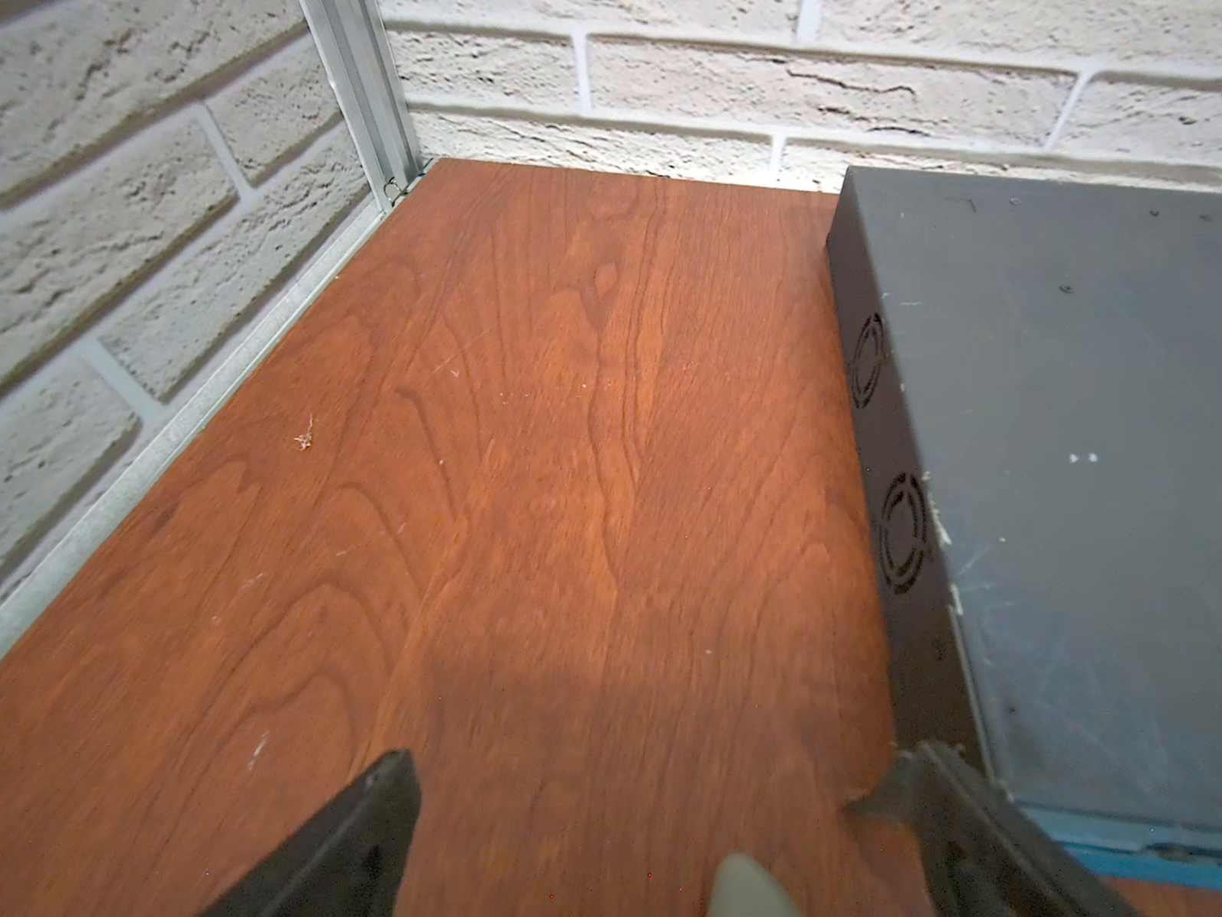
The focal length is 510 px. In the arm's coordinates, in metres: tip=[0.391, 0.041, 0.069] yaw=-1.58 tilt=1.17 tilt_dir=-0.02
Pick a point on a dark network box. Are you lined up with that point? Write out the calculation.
Dark network box: pixel (1129, 364)
Spot straight below the gripper: (665, 821)
Gap right in the picture ≈ 0.171 m
Gap up in the picture ≈ 0.126 m
Picture right, in the arm's axes = (cos(yaw), sin(yaw)) = (cos(-1.58), sin(-1.58)) = (-0.009, -1.000)
Picture up, in the arm's axes = (-sin(yaw), cos(yaw)) = (1.000, -0.009)
Move = gap right × picture right + gap up × picture up = 0.171 × (-0.009, -1.000) + 0.126 × (1.000, -0.009) = (0.124, -0.172) m
Goal = tip + move = (0.391, 0.041) + (0.124, -0.172) = (0.515, -0.131) m
Distance to move = √(0.124² + (-0.172)²) = 0.212 m
Lined up (within 0.02 m)? 0.212 ≥ 0.02, so no
